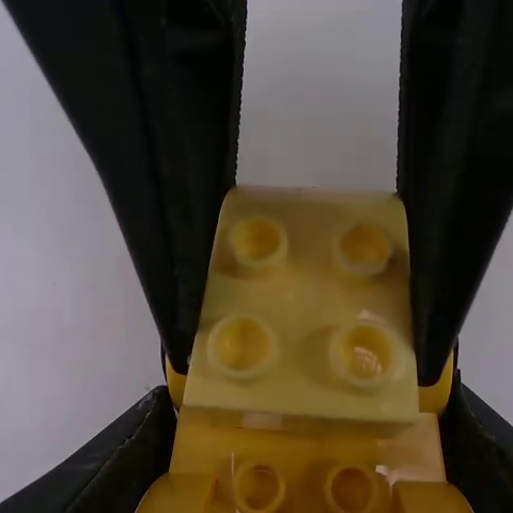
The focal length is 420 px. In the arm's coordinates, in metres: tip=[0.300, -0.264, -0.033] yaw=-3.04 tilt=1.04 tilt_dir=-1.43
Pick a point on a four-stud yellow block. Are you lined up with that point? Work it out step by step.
Four-stud yellow block: pixel (301, 337)
Where the gripper would land if it went straight down: (297, 412)
Error right in the picture: about 0.003 m
Error up in the picture: about 0.003 m
Picture right, in the arm's axes = (cos(yaw), sin(yaw)) = (cos(-3.04), sin(-3.04)) = (-0.995, -0.101)
Picture up, in the arm's axes = (-sin(yaw), cos(yaw)) = (0.101, -0.995)
Move = error right * picture right + error up * picture up = 0.003 * (-0.995, -0.101) + 0.003 * (0.101, -0.995) = (-0.003, -0.003) m
New position = tip + move = (0.300, -0.264) + (-0.003, -0.003) = (0.297, -0.267) m
Length of the move = sqrt((-0.003)^2 + (-0.003)^2) = 0.004 m
Lined up (within 0.02 m)? 0.004 < 0.02, so yes
